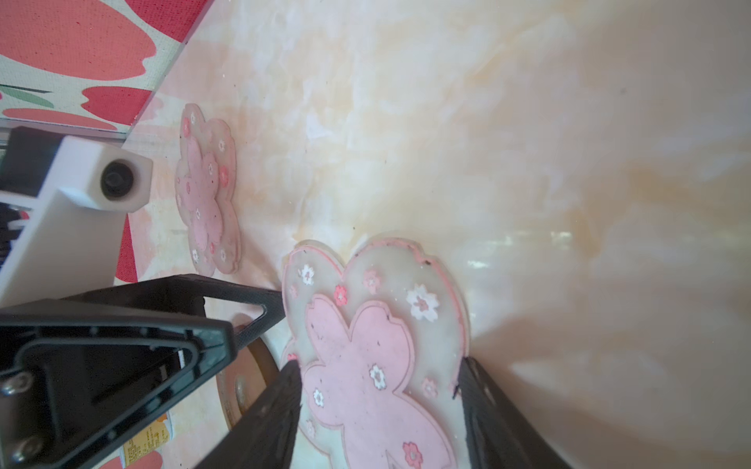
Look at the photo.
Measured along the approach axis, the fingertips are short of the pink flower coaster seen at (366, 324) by 3.2 centimeters.
